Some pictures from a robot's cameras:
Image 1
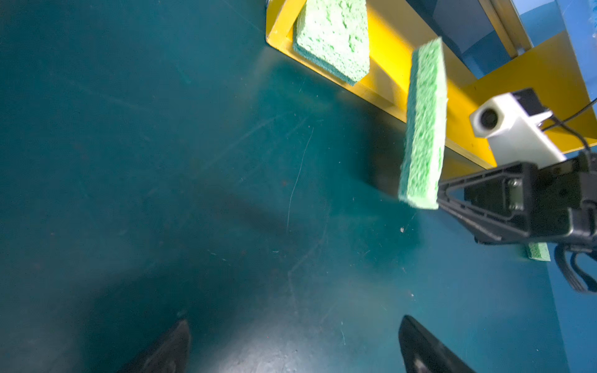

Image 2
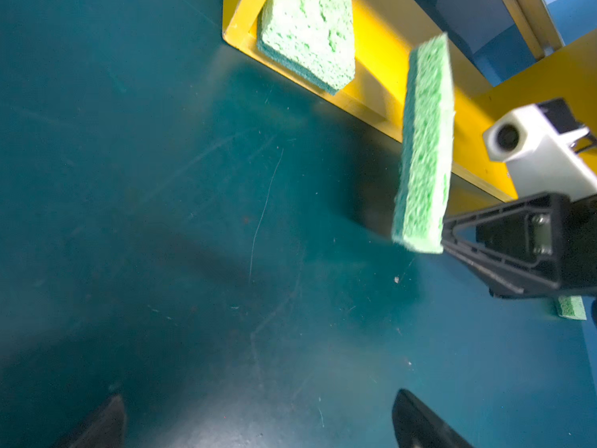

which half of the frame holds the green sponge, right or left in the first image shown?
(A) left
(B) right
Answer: B
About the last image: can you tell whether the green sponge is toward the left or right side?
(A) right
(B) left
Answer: A
